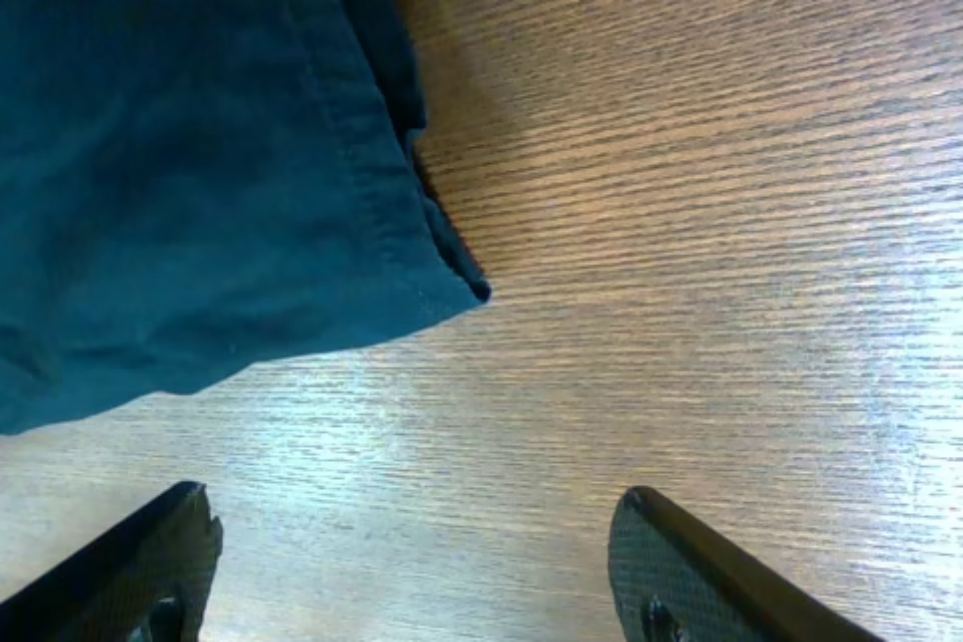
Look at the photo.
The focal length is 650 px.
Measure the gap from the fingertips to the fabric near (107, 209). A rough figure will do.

14cm

